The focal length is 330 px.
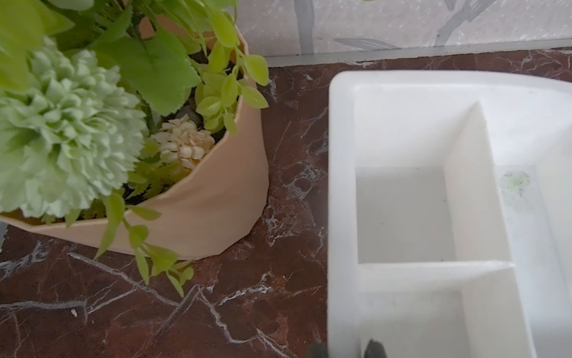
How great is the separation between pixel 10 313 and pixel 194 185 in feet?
1.011

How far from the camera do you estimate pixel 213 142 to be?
247 mm

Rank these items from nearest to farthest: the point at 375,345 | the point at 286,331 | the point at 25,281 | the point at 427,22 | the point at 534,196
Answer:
the point at 375,345 < the point at 534,196 < the point at 286,331 < the point at 25,281 < the point at 427,22

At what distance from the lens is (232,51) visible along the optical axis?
186mm

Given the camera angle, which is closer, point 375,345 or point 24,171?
point 375,345

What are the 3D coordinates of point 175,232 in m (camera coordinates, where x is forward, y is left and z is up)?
(0.266, 0.078, -0.037)

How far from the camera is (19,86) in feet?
0.391

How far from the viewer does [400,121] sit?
141 millimetres

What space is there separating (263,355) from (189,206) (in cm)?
18.3

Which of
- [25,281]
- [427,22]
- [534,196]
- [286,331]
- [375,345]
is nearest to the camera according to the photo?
[375,345]

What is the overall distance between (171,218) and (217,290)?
0.160m

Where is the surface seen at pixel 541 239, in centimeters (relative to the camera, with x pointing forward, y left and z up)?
(14.6, -12.8, -2.9)

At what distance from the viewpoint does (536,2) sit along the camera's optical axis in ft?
1.336

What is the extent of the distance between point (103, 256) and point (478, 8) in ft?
1.826

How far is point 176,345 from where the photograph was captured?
14.13 inches

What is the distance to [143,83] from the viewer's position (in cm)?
15.7

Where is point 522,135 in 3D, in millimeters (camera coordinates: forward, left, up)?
(143, -115, 20)

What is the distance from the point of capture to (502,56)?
43.1 centimetres

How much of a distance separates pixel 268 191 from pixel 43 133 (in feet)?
0.945

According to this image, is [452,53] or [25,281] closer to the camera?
[25,281]

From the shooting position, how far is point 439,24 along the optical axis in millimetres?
448

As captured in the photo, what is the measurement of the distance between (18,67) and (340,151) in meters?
0.099
